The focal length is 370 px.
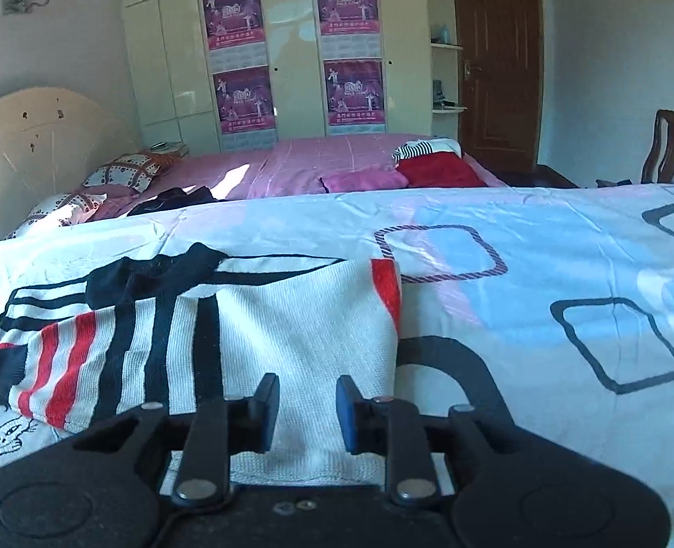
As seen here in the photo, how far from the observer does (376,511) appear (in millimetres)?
51

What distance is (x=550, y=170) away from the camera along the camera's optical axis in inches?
117.03

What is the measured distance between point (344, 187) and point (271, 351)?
37.35 inches

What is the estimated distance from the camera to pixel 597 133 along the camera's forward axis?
2177 millimetres

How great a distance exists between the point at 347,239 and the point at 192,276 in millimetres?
159

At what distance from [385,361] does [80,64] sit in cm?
234.9

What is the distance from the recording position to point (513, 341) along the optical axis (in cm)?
24.3

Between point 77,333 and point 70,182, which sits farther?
point 70,182

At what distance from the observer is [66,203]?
1123mm

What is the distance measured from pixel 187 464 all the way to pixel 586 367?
25.6 cm

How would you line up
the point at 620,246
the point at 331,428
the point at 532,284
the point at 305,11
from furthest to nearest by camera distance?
1. the point at 305,11
2. the point at 620,246
3. the point at 532,284
4. the point at 331,428

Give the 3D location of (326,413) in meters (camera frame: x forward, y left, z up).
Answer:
(0.194, 0.005, -0.076)

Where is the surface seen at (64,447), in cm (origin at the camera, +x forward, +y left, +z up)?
(5.5, 5.5, -3.5)

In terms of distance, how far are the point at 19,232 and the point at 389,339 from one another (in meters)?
1.415

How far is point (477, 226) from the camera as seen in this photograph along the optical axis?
389 mm

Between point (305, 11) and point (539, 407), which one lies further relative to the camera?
point (305, 11)

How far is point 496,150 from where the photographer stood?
300.2cm

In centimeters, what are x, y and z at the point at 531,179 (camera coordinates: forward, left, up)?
(289.5, -171.4, 84.6)

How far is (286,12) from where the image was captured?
6.543 feet

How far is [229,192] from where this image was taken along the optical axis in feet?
4.645

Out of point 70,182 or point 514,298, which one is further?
point 70,182

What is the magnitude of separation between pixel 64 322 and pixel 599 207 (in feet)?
2.112

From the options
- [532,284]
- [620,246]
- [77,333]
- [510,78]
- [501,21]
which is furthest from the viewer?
[510,78]
